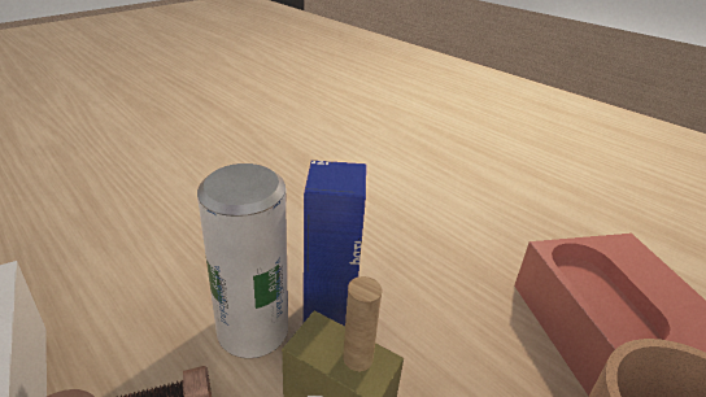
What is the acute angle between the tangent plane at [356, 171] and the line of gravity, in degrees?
90°
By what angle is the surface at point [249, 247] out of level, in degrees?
90°
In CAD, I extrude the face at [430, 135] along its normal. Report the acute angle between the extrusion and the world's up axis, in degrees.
0°
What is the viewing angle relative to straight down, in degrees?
54°
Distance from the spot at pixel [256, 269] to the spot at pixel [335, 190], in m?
0.07 m
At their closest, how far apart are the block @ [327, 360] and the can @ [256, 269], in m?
0.03 m
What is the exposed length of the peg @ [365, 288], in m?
0.06 m
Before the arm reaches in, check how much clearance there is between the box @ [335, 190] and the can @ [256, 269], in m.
0.01 m
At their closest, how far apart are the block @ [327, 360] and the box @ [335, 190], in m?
0.02 m
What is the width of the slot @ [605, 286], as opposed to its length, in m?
0.04 m
